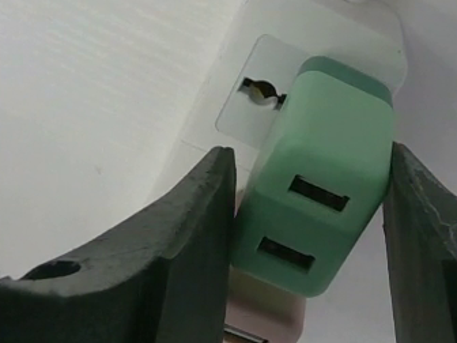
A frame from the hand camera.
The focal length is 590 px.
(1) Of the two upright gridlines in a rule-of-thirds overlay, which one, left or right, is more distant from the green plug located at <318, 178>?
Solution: Left.
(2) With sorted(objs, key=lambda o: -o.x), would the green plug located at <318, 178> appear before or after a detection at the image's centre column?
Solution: Before.
